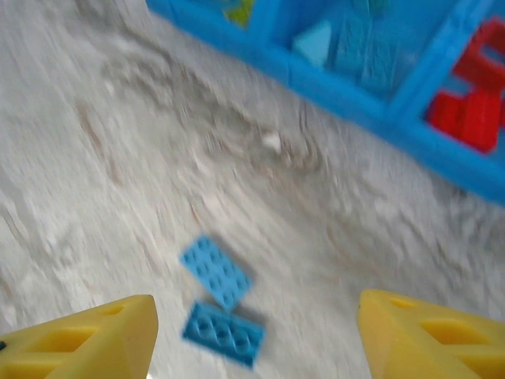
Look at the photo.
**Question:** If the arm swaps the places of the light blue lego seen at 355,31 and the small blue brick seen at 229,335, which way does the light blue lego seen at 355,31 travel in the image, right or left?
**Answer:** Left

**Question:** Suppose someone rolled the light blue lego seen at 355,31 directly at the small blue brick seen at 229,335. Would it head toward the right or left of the photo?
**Answer:** Left

